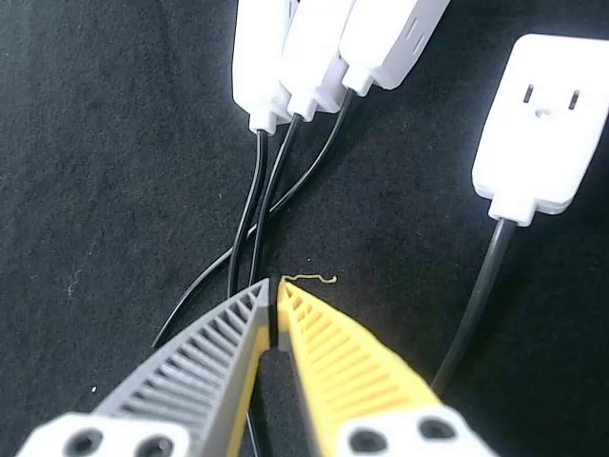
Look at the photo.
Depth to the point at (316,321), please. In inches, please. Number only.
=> 4.4
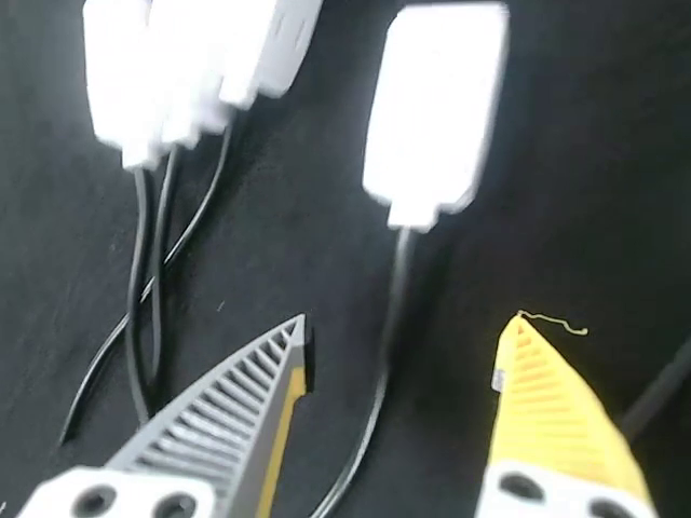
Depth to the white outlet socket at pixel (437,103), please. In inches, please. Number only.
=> 5.2
